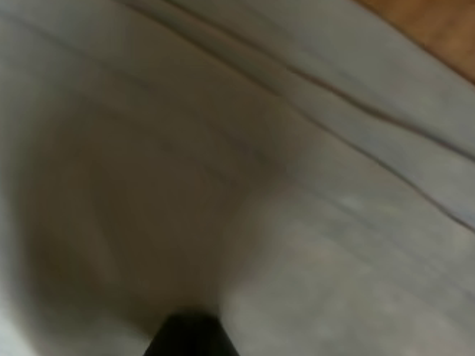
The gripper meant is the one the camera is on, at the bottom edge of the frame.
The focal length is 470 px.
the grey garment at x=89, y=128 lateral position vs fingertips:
2 cm left
